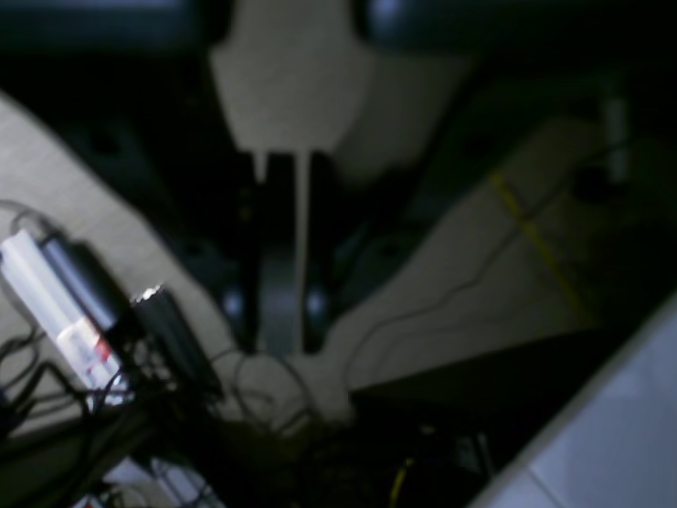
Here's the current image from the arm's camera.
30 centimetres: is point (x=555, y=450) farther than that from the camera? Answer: Nope
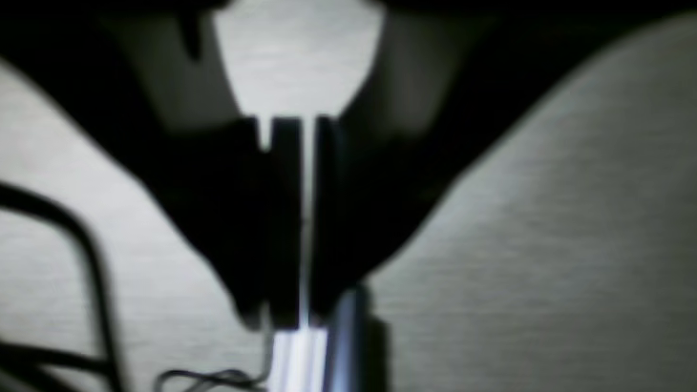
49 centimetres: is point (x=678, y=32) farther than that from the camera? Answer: Yep
